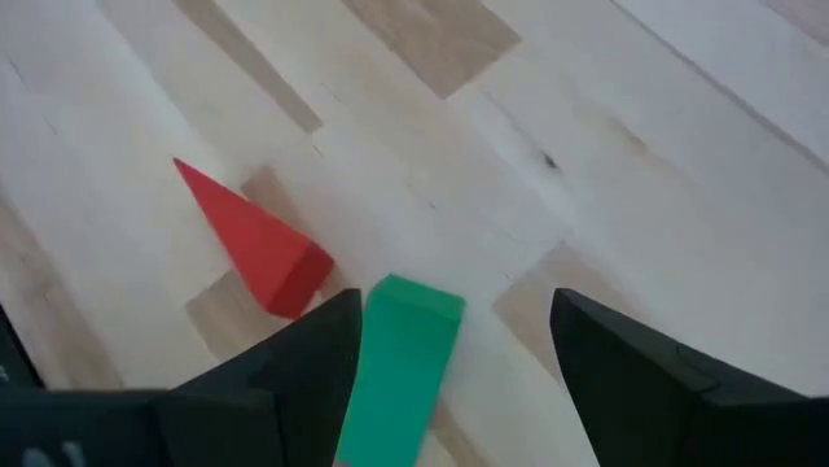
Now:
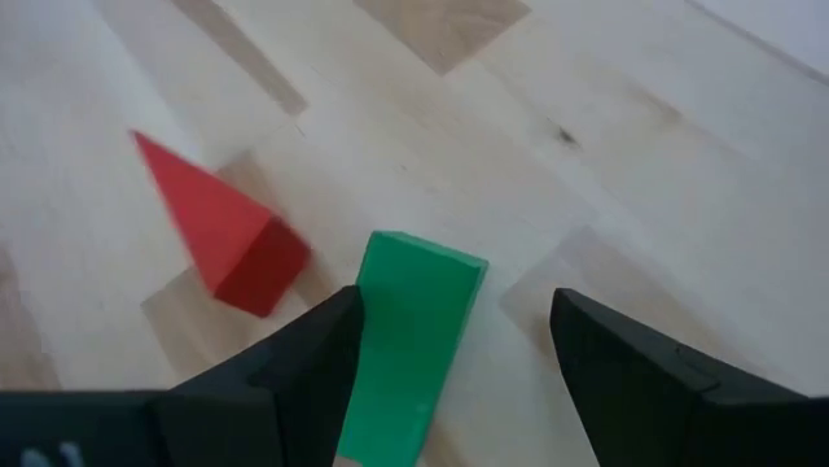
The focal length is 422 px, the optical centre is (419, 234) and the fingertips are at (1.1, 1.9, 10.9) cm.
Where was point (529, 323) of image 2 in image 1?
[516, 324]
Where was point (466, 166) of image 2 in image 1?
[465, 186]
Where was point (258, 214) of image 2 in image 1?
[297, 241]
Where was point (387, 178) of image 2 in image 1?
[396, 195]
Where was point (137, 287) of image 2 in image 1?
[180, 290]
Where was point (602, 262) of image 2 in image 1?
[575, 273]
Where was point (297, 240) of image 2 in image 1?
[324, 257]
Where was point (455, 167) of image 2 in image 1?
[455, 187]
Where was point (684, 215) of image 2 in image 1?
[640, 234]
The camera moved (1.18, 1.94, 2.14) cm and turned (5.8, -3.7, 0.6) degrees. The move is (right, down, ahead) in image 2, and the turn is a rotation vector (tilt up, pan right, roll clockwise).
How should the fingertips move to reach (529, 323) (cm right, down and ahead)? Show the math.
Same point in image 1: (516, 324)
Lens distortion: small
With the camera's turn undone = (516, 324) rotated by (-5.8, 3.7, -0.6) degrees = (550, 371)
Parallax in y = 371 - 323 = 48 px
Pixels from centre = 371 - 234 = 137 px
Depth = (focal length × move down - pixels from centre × move ahead) / parallax = (422 × 1.94 - 137 × 2.14) / 48 = (818.68 - 293.18) / 48 = 525.5 / 48 = 10.9 cm
Right of the camera = (x - centre x) × depth / focal length = (529 - 419) × 10.9 / 422 = 2.8 cm
Down from the camera = (y - centre y) × depth / focal length = (323 - 234) × 10.9 / 422 = 2.3 cm
Offset = (right, down, depth) - fingertips = (2.8, 2.3, 10.9) - (1.1, 1.9, 10.9) = (1.7, 0.4, 0.0) cm
Would closing now pinch that exact spot? yes
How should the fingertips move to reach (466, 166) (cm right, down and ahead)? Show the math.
Same point in image 1: (465, 186)
Lens distortion: small
With the camera's turn undone = (465, 186) rotated by (-5.8, 3.7, -0.6) degrees = (492, 228)
Parallax in y = 228 - 166 = 62 px
Pixels from centre = 228 - 234 = -6 px
Depth = (focal length × move down - pixels from centre × move ahead) / parallax = (422 × 1.94 - (-6) × 2.14) / 62 = (818.68 - (-12.84)) / 62 = 831.52 / 62 = 13.4 cm
Right of the camera = (x - centre x) × depth / focal length = (466 - 419) × 13.4 / 422 = 1.5 cm
Down from the camera = (y - centre y) × depth / focal length = (166 - 234) × 13.4 / 422 = -2.2 cm
Offset = (right, down, depth) - fingertips = (1.5, -2.2, 13.4) - (1.1, 1.9, 10.9) = (0.4, -4.1, 2.5) cm
Would closing now pinch that exact spot? no
